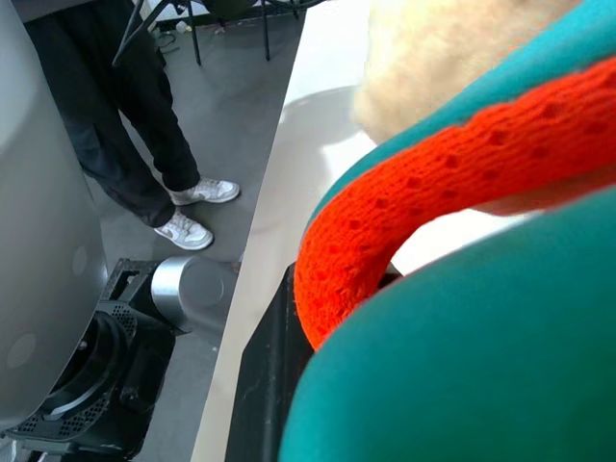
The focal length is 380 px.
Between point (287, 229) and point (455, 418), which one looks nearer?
point (455, 418)

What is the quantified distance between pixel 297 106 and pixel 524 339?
1.321 feet

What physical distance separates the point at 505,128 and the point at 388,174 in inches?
0.63

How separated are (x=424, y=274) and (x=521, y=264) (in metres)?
0.01

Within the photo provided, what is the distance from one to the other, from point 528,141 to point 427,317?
0.03 m

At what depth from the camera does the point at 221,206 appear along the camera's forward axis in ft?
4.25

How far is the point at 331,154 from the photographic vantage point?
1.173 feet

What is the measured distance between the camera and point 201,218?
1278 mm

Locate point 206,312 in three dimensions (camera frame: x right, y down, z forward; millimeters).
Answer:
(-88, 75, 345)

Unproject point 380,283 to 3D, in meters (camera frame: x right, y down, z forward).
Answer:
(0.013, 0.009, 0.062)

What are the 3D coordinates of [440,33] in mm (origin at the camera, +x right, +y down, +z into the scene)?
(32, -47, 89)

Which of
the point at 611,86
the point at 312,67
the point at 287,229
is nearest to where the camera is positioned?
the point at 611,86

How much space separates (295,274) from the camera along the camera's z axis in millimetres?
64

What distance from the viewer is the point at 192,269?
345mm

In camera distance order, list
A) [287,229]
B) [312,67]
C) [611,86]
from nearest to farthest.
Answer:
[611,86] → [287,229] → [312,67]

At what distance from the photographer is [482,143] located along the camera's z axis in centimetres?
5.0

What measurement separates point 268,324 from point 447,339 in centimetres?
3.1

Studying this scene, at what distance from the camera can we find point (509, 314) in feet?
0.15

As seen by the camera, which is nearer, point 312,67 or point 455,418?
point 455,418

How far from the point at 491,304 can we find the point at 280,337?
32 millimetres

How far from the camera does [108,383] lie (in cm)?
22.4

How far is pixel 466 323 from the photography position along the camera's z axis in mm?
47
